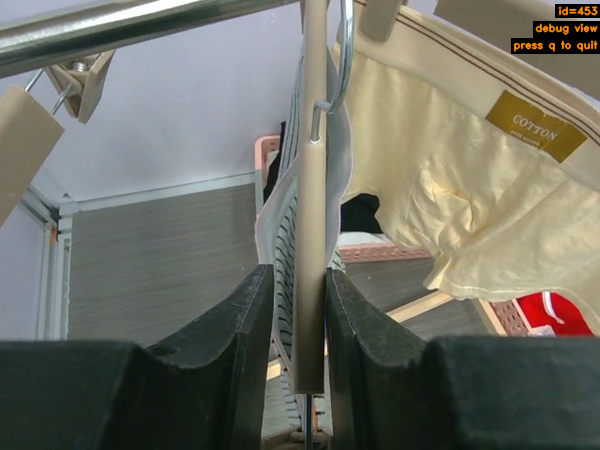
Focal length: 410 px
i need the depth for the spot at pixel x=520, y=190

29.2 cm.

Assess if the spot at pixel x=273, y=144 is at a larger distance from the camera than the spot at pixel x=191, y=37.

Yes.

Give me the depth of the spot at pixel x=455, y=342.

3.5 cm.

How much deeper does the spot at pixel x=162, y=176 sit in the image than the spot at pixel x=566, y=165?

45.5 cm.

